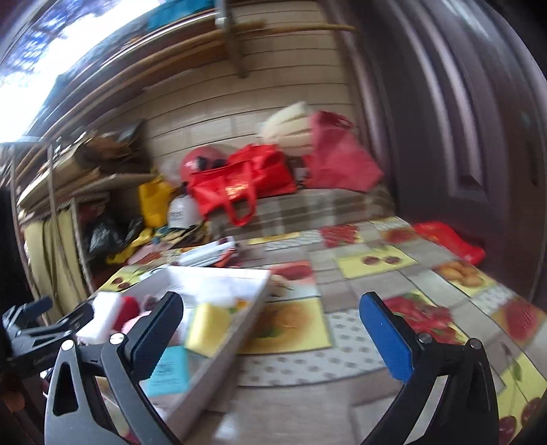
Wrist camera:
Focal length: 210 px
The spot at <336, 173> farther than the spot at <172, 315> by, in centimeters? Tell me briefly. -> Estimated 62.6 cm.
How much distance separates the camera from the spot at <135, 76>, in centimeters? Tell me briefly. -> Approximately 64.5 cm.
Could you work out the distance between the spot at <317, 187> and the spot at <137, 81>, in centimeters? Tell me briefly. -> I get 114.0 cm.
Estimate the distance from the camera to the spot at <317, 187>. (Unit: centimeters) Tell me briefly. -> 79.8 cm, roughly.
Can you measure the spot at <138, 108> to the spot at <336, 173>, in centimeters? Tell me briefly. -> They're about 130.2 cm apart.
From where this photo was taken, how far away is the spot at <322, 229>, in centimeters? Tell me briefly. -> Maybe 61.6 cm.
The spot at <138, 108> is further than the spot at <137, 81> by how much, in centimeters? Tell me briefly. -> About 24.1 cm.
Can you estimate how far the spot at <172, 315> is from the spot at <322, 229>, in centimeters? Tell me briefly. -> Roughly 56.2 cm in a straight line.
